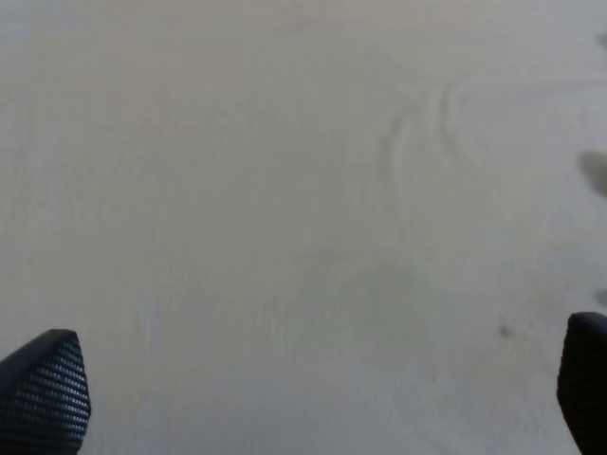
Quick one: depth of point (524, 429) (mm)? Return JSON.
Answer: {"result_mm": 364}
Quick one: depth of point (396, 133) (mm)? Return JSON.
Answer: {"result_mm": 502}
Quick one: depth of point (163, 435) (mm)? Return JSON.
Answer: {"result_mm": 336}
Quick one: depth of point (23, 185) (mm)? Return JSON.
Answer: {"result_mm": 427}
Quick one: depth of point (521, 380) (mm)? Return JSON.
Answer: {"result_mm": 382}
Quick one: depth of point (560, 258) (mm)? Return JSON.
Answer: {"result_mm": 443}
